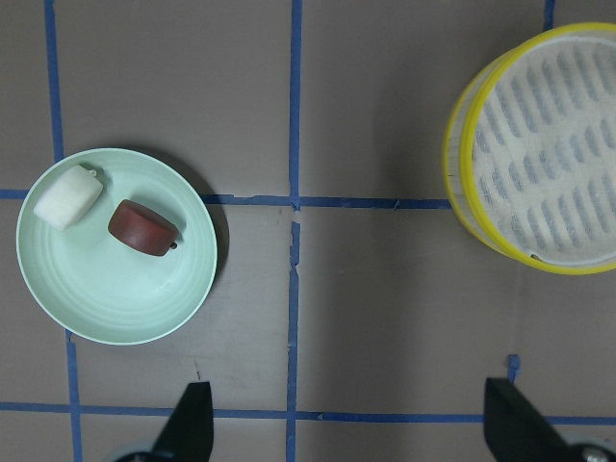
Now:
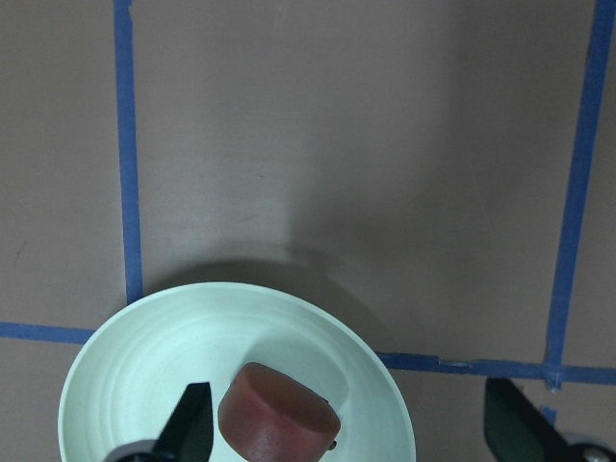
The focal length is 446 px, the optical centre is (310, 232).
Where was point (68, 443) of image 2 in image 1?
[24, 250]
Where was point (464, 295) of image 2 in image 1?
[244, 160]
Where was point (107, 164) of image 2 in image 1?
[44, 92]
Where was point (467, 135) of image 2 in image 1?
[237, 72]
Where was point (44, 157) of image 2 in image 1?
[8, 89]
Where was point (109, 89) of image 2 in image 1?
[44, 50]
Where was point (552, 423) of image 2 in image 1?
[299, 230]
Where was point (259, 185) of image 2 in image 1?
[130, 102]
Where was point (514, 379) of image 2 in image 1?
[276, 206]
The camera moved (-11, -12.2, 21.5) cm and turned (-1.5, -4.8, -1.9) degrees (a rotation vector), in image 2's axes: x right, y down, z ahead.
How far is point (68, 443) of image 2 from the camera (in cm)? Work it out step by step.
Match in image 1: (24, 250)
Lens distortion: small
With the camera's turn undone = (24, 250) rotated by (1.5, 4.8, 1.9) degrees = (74, 229)
Disparity in y = 229 − 443 = -214 px
Pixels from centre = 229 − 232 = -3 px
Depth = (focal length × move down − pixels from centre × move ahead) ÷ disparity = (446 × (-12.2) − (-3) × 21.5) ÷ (-214) = (-5441.2 − (-64.5)) ÷ (-214) = -5376.7 ÷ (-214) = 25.1 cm
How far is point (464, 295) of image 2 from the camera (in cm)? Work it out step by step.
Match in image 1: (244, 160)
Lens distortion: small
With the camera's turn undone = (244, 160) rotated by (1.5, 4.8, 1.9) degrees = (284, 147)
Disparity in x = 284 − 464 = -180 px
Pixels from centre = 284 − 310 = -26 px
Depth = (focal length × move right − pixels from centre × move ahead) ÷ disparity = (446 × (-11) − (-26) × 21.5) ÷ (-180) = (-4906 − (-559)) ÷ (-180) = -4347 ÷ (-180) = 24.1 cm
